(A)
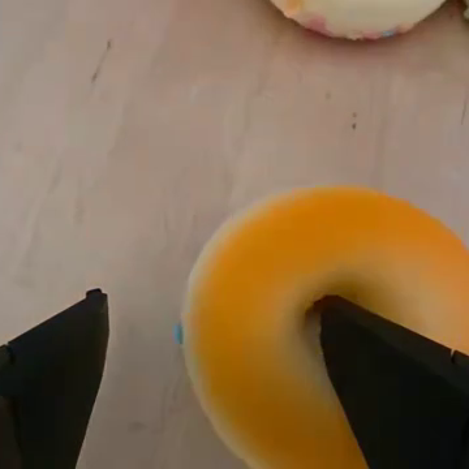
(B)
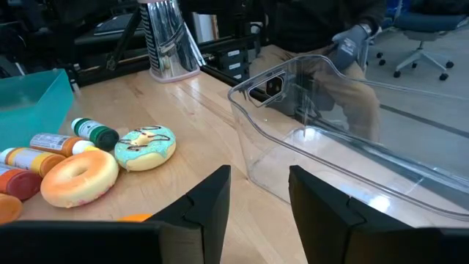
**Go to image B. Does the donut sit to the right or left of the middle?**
Left

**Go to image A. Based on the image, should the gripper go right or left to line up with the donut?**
Right

